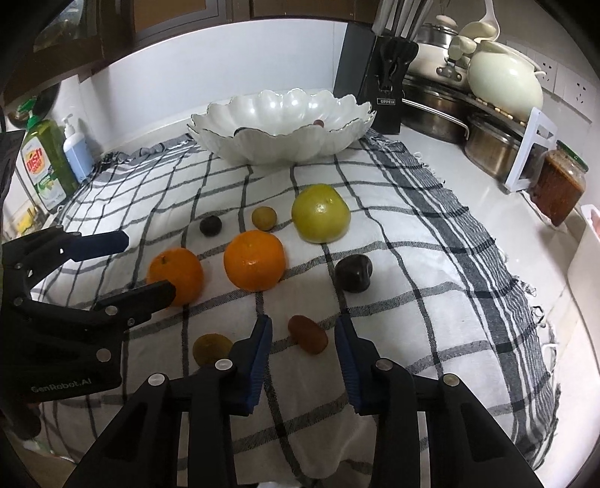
Operator: As the camera sees it, how much left or right, up or down, and forward or back does the oblong reddish-brown fruit located at <308, 333> need to travel to get to the black knife block located at <386, 101>? [cm]
Robot: right 14.8; up 33.2; forward 19.5
Operator: Based on the photo, is the oblong reddish-brown fruit located at <308, 333> too wide to grip with fingers that open to 3 cm? Write 1 for yes and 0 for no.
Robot: 0
